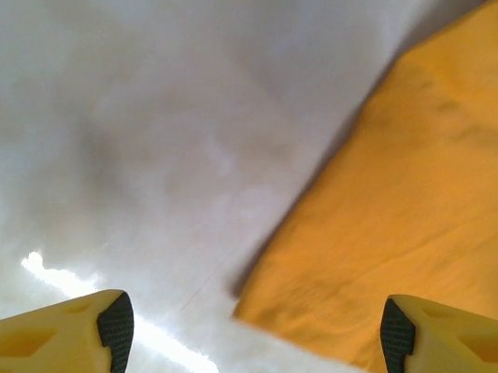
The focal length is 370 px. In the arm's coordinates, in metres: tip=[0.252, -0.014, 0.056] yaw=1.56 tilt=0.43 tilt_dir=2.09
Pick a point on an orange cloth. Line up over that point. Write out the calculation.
Orange cloth: at (433, 206)
Spot straight below the gripper: (211, 242)
Offset right in the picture ≈ 0.103 m
Offset up in the picture ≈ 0.003 m
Picture right, in the arm's axes = (cos(yaw), sin(yaw)) = (cos(1.56), sin(1.56)) = (0.011, 1.000)
Picture up, in the arm's axes = (-sin(yaw), cos(yaw)) = (-1.000, 0.011)
Move = offset right * picture right + offset up * picture up = 0.103 * (0.011, 1.000) + 0.003 * (-1.000, 0.011) = (-0.002, 0.103) m
Goal = tip + move = (0.252, -0.014) + (-0.002, 0.103) = (0.250, 0.089) m
Distance to move = sqrt((-0.002)^2 + 0.103^2) = 0.103 m
Lined up to begin with (within 0.02 m)? 0.103 >= 0.02, so no
